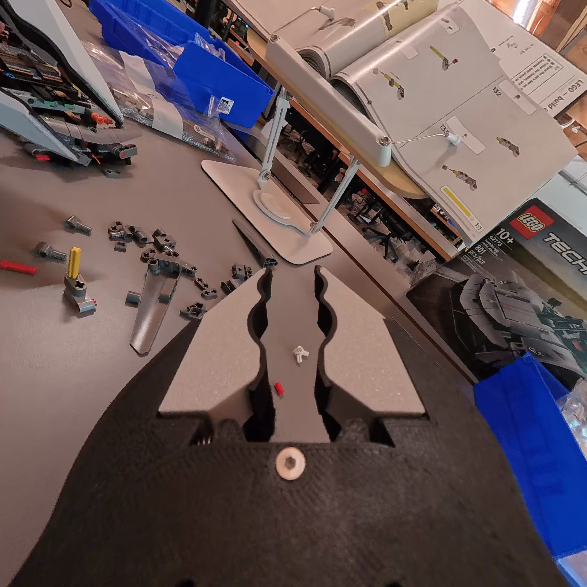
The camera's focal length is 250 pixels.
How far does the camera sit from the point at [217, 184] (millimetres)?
362 mm.
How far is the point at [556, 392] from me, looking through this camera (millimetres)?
388 mm.
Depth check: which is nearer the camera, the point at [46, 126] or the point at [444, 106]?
The point at [46, 126].
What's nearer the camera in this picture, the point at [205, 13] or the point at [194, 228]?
The point at [194, 228].
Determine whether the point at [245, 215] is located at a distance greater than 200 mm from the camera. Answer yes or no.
Yes.
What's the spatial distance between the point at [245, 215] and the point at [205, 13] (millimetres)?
939 mm.
